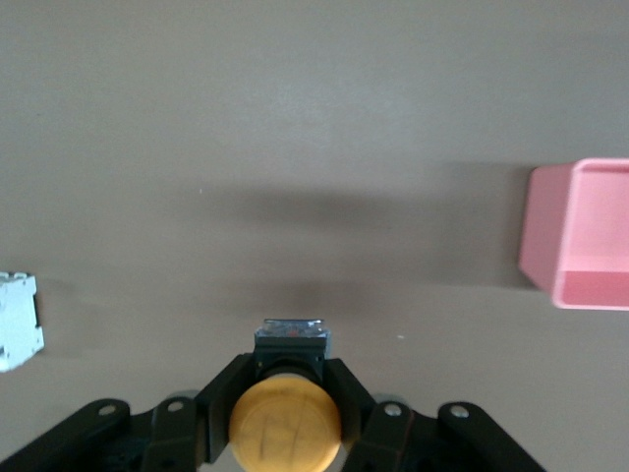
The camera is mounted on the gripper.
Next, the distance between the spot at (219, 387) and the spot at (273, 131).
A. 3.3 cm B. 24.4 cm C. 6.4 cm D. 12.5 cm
B.
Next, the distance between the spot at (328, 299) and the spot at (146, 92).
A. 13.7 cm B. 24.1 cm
B.
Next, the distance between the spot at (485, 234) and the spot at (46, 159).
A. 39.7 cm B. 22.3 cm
A.
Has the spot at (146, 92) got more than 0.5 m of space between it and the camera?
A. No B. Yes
A.
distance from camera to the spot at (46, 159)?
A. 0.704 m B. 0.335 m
B.
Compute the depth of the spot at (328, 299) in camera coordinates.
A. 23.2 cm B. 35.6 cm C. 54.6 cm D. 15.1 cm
B.
